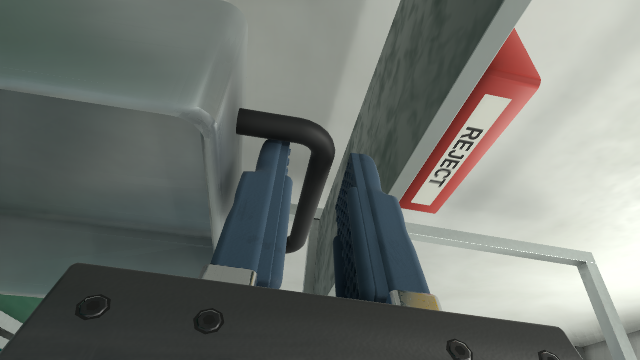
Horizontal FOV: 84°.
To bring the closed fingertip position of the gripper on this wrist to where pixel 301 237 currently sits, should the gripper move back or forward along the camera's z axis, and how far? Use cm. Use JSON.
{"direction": "forward", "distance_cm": 4.5}

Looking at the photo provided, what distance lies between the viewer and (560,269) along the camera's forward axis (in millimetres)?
1193

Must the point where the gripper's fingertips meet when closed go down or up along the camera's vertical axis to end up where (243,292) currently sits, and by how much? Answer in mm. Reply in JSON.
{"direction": "down", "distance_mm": 22}

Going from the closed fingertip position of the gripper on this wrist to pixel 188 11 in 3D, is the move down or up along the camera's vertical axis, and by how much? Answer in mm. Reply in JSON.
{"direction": "up", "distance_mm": 50}

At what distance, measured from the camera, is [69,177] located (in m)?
0.199

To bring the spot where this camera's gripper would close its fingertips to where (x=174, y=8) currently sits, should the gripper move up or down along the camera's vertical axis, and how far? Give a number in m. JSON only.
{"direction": "up", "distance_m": 0.051}

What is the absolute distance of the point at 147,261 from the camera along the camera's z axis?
227 mm

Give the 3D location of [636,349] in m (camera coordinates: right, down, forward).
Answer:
(1.413, 0.757, 1.604)

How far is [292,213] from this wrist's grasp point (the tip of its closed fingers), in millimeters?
677

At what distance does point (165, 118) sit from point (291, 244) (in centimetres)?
9.6

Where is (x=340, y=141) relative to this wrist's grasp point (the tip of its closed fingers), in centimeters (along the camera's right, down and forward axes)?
(4.7, -8.2, 63.1)

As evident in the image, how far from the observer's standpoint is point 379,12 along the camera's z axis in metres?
0.553

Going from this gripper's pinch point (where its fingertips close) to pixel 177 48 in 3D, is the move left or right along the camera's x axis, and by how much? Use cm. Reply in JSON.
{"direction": "left", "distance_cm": 3.7}

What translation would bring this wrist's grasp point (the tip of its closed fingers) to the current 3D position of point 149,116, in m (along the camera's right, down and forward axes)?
(-0.074, -0.026, 0.007)

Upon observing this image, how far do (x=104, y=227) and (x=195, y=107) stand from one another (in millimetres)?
189

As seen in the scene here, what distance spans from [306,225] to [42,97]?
13.1 cm

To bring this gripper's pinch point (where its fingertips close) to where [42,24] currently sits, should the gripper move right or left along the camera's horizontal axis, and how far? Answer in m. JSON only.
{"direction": "left", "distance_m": 0.071}

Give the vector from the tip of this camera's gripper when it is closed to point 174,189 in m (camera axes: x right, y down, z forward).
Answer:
(-0.081, 0.008, 0.052)

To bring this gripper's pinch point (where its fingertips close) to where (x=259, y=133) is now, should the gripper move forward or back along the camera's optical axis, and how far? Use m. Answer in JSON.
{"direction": "back", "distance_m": 0.019}

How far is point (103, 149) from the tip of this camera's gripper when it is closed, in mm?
110
